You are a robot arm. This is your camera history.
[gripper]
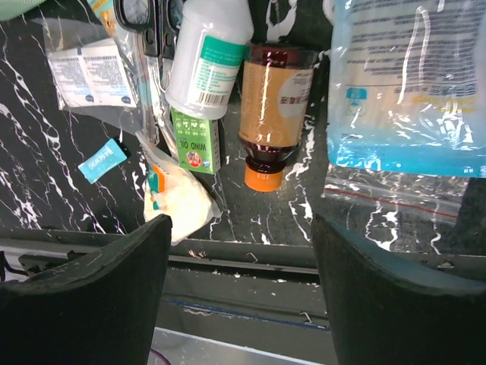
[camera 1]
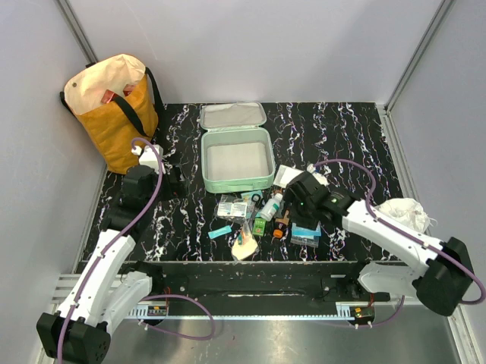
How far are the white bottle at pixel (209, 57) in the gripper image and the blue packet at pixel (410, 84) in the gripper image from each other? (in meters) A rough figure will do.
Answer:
0.12
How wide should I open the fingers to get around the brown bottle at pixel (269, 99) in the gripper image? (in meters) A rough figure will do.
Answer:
0.04
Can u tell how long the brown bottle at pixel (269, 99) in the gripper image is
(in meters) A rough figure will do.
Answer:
0.10
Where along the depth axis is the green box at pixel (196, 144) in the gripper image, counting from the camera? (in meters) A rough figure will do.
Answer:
0.25
